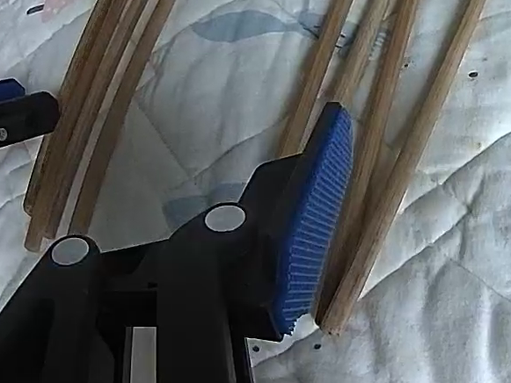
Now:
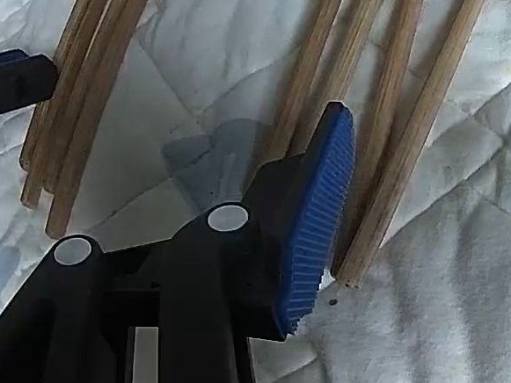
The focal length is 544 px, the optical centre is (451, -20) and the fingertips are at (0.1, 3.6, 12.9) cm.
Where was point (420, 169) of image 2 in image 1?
[393, 232]
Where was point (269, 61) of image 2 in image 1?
[259, 129]
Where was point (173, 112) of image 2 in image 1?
[172, 172]
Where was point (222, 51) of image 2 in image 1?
[217, 118]
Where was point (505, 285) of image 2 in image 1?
[466, 334]
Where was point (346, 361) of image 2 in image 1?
out of view
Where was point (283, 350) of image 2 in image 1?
out of view
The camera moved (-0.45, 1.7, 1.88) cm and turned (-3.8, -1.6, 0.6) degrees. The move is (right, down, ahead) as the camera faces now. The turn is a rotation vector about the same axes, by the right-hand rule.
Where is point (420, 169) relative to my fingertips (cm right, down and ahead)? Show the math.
Match in image 1: (393, 232)
Lens distortion: too large to triangulate
Estimated depth ≈ 14.6 cm
Right of the camera ≈ -0.9 cm
Down from the camera ≈ 5.3 cm
From the fingertips = (right, down, depth) - fingertips = (-0.9, 5.3, 14.6) - (0.1, 3.6, 12.9) = (-1.0, 1.7, 1.7) cm
Would the fingertips close on that exact spot? no
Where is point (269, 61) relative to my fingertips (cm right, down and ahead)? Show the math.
Match in image 1: (259, 129)
Lens distortion: too large to triangulate
Estimated depth ≈ 17.8 cm
Right of the camera ≈ -6.2 cm
Down from the camera ≈ 2.8 cm
From the fingertips = (right, down, depth) - fingertips = (-6.2, 2.8, 17.8) - (0.1, 3.6, 12.9) = (-6.3, -0.8, 4.9) cm
Would the fingertips close on that exact spot? no
